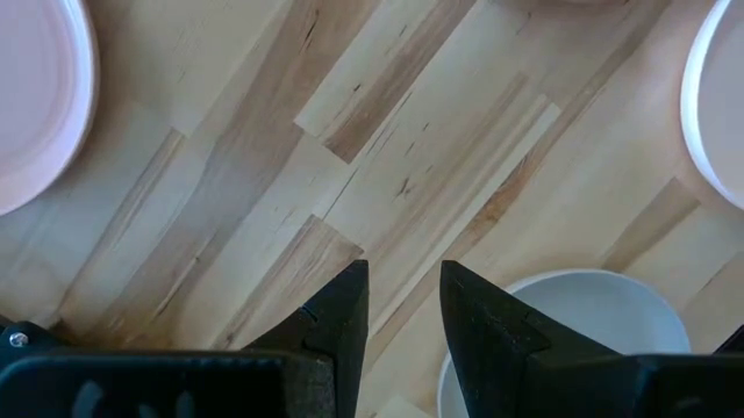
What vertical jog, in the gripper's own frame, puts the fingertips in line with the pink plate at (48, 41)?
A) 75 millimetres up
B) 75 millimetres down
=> A
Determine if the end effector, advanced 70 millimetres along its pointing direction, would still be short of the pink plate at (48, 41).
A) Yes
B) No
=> A
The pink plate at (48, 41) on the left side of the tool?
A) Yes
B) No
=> A
